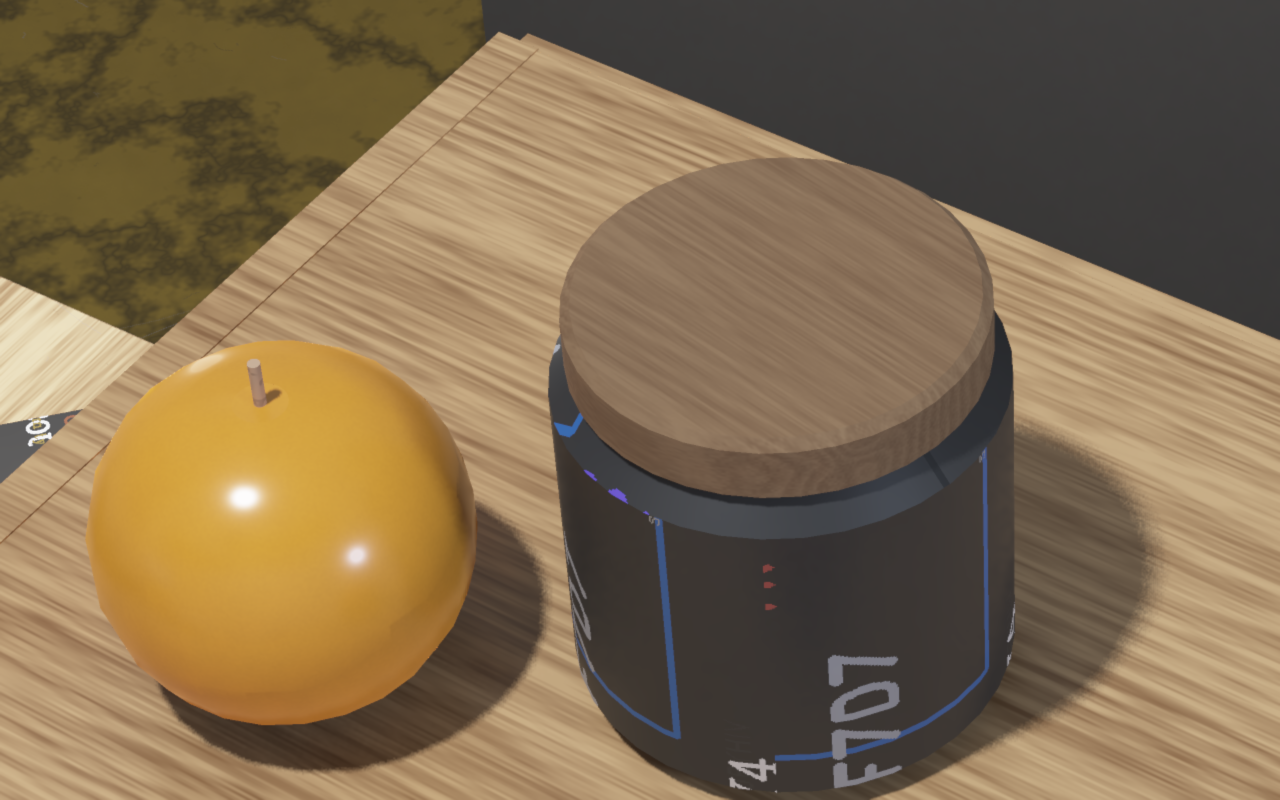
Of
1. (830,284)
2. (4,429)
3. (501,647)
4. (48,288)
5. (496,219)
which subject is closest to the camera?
(830,284)

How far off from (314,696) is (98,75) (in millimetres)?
2073

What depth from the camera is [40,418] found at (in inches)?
61.80

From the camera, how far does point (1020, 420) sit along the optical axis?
891 mm

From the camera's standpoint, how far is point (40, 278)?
2.704 m

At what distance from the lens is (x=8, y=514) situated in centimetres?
88.9

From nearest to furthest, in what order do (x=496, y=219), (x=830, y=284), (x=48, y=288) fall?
(x=830, y=284) → (x=496, y=219) → (x=48, y=288)

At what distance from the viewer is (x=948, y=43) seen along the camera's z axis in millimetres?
1828

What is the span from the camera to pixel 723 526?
76.8cm

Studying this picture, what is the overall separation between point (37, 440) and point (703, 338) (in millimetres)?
819

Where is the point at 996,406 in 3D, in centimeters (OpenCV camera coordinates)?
(6.5, 0.1, 78.5)

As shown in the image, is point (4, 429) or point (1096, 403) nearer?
point (1096, 403)

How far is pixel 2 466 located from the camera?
1.553 m

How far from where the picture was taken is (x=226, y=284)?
93.6 cm

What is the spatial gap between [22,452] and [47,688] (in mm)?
713

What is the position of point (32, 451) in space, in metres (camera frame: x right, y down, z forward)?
(-0.219, 0.019, 1.558)

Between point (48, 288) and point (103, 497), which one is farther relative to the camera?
point (48, 288)

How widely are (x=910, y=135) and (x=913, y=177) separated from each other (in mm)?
24

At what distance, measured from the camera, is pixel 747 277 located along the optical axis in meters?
0.787

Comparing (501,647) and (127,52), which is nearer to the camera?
(501,647)

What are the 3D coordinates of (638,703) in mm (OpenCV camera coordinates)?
(0, 57, 814)

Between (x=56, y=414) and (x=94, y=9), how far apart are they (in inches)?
53.61

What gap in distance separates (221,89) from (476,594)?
1.993m
